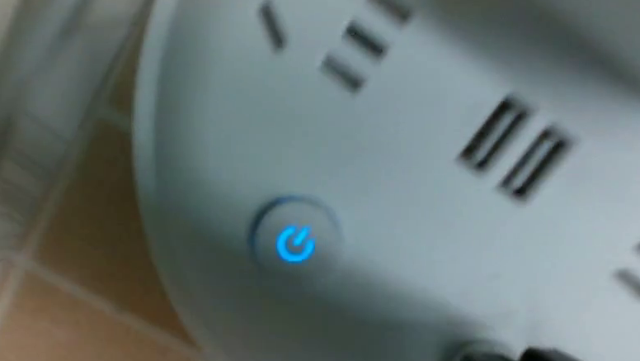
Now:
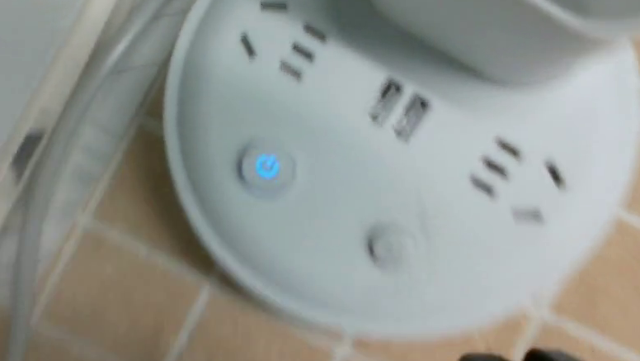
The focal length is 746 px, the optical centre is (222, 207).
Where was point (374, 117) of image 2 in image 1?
[474, 160]
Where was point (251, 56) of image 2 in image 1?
[276, 44]
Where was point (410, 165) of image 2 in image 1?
[524, 241]
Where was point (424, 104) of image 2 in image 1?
[561, 144]
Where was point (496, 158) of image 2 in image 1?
out of view
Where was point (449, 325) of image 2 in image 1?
out of view
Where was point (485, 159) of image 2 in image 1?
out of view
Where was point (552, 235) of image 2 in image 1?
out of view
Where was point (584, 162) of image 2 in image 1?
out of view
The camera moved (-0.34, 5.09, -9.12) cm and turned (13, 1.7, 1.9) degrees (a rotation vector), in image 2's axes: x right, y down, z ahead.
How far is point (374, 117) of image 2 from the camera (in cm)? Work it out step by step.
In image 1: (474, 160)
Lens distortion: small
With the camera's turn undone = (474, 160) rotated by (-13, -1.7, -1.9) degrees = (453, 322)
Parallax in y = 322 - 117 = 205 px
Pixels from centre = 322 - 207 = 115 px
Depth = (focal length * move down - pixels from centre * move ahead) / parallax = (746 * 5.09 - 115 * (-9.12)) / 205 = (3797.14 - (-1048.8)) / 205 = 4845.94 / 205 = 23.6 cm
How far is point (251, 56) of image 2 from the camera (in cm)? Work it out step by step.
In image 1: (276, 44)
Lens distortion: small
With the camera's turn undone = (276, 44) rotated by (-13, -1.7, -1.9) degrees = (250, 215)
Parallax in y = 215 - 56 = 159 px
Pixels from centre = 215 - 207 = 8 px
Depth = (focal length * move down - pixels from centre * move ahead) / parallax = (746 * 5.09 - 8 * (-9.12)) / 159 = (3797.14 - (-72.96)) / 159 = 3870.1 / 159 = 24.3 cm
